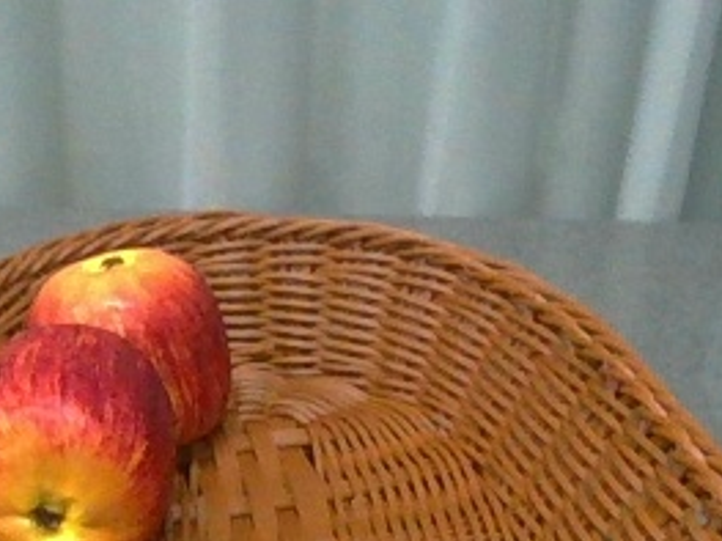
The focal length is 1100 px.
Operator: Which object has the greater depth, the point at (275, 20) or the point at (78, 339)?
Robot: The point at (275, 20)
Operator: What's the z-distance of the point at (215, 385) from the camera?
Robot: 36.5cm
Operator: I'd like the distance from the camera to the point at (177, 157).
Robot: 64.9cm
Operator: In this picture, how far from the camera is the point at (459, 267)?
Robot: 41.9cm
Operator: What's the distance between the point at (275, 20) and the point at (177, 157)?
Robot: 9.5cm
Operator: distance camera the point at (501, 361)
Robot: 39.2cm
